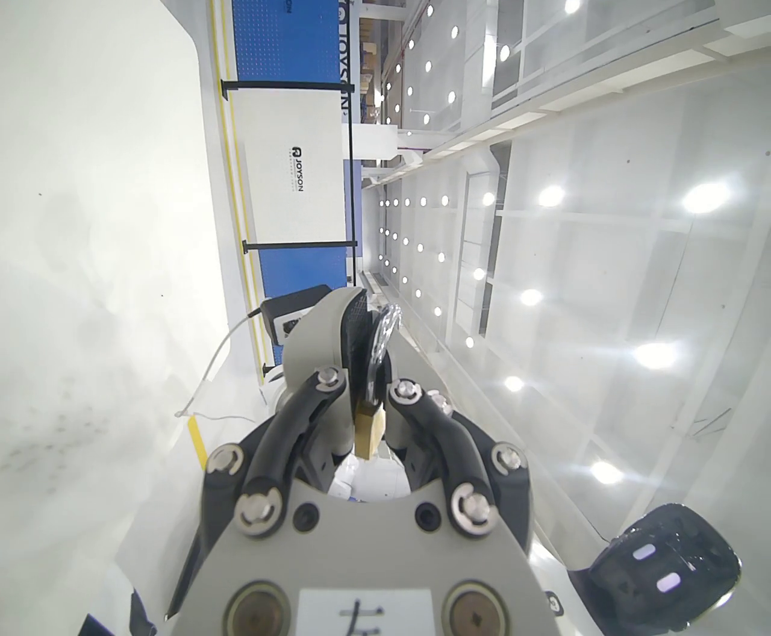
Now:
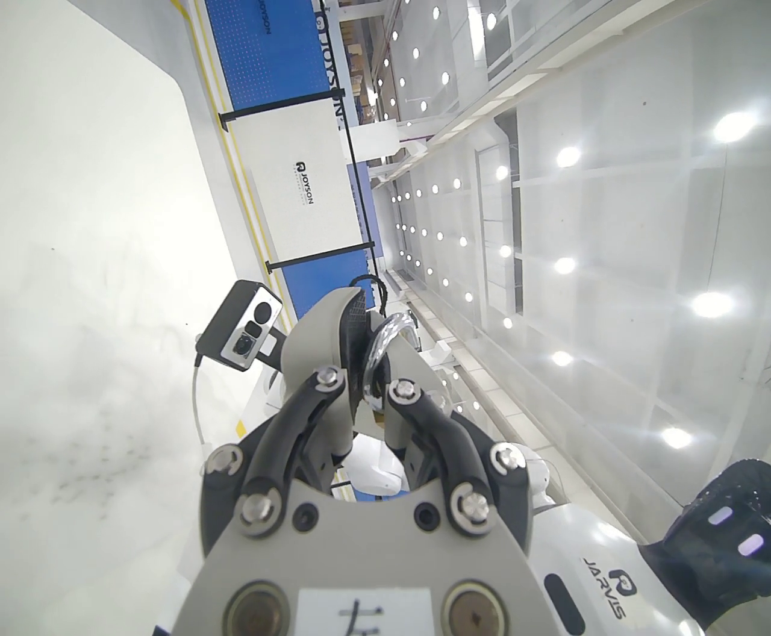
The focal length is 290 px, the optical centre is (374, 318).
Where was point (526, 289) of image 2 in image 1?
[492, 313]
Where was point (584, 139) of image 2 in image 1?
[568, 183]
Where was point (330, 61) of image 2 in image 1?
[344, 54]
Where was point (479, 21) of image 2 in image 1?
[494, 50]
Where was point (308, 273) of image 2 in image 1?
[284, 260]
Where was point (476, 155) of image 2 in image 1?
[467, 177]
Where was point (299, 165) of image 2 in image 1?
[295, 150]
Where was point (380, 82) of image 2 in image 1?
[389, 86]
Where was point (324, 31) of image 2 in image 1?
[344, 23]
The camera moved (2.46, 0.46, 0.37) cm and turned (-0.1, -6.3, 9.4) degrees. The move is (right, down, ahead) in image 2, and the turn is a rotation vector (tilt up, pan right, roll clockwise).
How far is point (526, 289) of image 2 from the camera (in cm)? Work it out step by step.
In image 1: (492, 313)
Lens distortion: small
Corrected for the turn = (492, 313) rotated by (0.1, 6.3, -9.4) degrees = (528, 289)
Disparity in x = 528 - 526 = 2 px, too small to triangulate
Estimated depth ≈ 513.8 cm
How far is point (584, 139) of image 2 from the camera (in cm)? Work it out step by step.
In image 1: (568, 183)
Lens distortion: too large to triangulate
Estimated depth ≈ 357.2 cm
